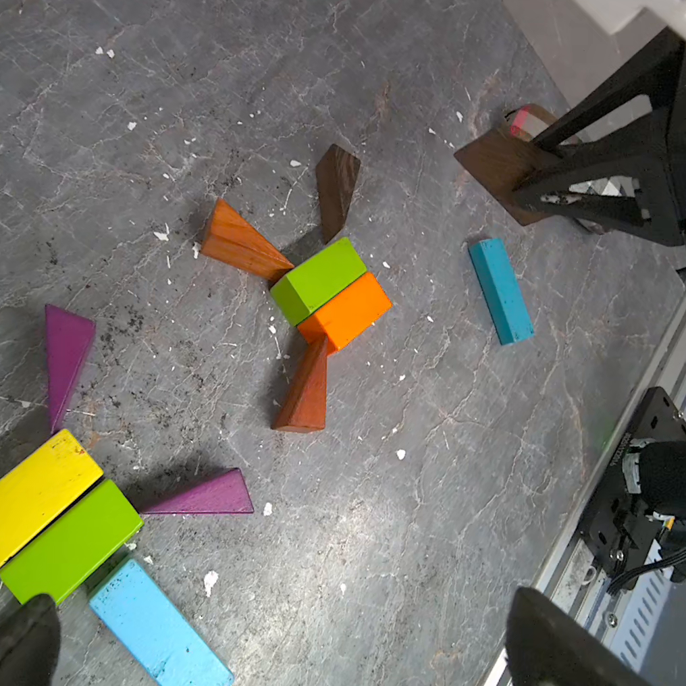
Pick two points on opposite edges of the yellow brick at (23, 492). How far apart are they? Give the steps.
Physical size ≈ 2.9 cm
Endpoints: (7, 474), (50, 522)
Size in pixels = √((50 − 7)² + (522 − 474)²) = 64 px
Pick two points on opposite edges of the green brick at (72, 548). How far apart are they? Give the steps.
Physical size ≈ 2.9 cm
Endpoints: (51, 524), (93, 571)
Size in pixels = √((93 − 51)² + (571 − 524)²) = 63 px
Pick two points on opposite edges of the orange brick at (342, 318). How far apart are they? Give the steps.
Physical size ≈ 6.3 cm
Endpoints: (312, 343), (381, 288)
Size in pixels = √((381 − 312)² + (343 − 288)²) = 88 px
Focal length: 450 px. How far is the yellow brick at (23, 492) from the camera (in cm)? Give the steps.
Depth = focal length × physical size / size in pixels = 450 × 2.9 / 64 = 20.4 cm
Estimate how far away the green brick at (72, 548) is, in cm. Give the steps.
Depth = focal length × physical size / size in pixels = 450 × 2.9 / 63 = 20.7 cm
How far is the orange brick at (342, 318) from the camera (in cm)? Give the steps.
Depth = focal length × physical size / size in pixels = 450 × 6.3 / 88 = 32.2 cm
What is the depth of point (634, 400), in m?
0.464
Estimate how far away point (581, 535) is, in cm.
39.3
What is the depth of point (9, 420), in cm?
24.1
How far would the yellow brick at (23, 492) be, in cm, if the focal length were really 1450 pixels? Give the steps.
Depth = focal length × physical size / size in pixels = 1450 × 2.9 / 64 = 65.7 cm
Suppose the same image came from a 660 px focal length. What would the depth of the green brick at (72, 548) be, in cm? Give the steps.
Depth = focal length × physical size / size in pixels = 660 × 2.9 / 63 = 30.4 cm
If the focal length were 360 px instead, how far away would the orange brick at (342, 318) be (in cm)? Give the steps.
Depth = focal length × physical size / size in pixels = 360 × 6.3 / 88 = 25.8 cm
